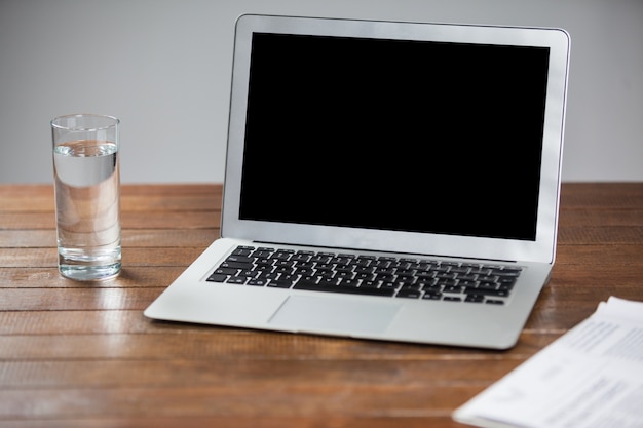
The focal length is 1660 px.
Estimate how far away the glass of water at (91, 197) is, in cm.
144.7
